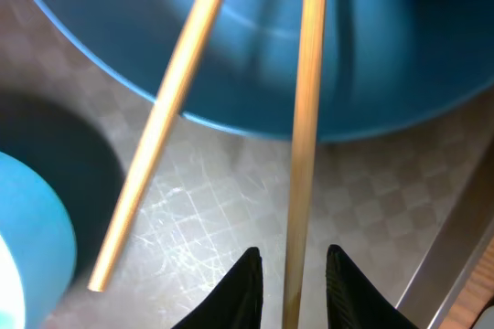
gripper to the wooden chopstick at pixel (193, 37): go left or go right? Tell me briefly. That's left.
The wooden chopstick at pixel (193, 37) — how far ahead of the fingertips along the approach axis? I need it in centimeters. Round it. Tell me briefly. Approx. 2 centimeters.
How much left-right adjustment before the fingers are lined up with the blue plate at pixel (416, 51)? I need it in centimeters. Round it. Tell me briefly. It comes to 5 centimeters right.
Along the direction of approach, how far does the blue plate at pixel (416, 51) lie ahead of the tips? I need it in centimeters. Round it. Tell me briefly. Roughly 5 centimeters.
The blue plate at pixel (416, 51): how far above or below the gripper axis, as the wrist camera sees it? I need it in centimeters. Round it. Tell me briefly. That's 6 centimeters up, gripper frame.
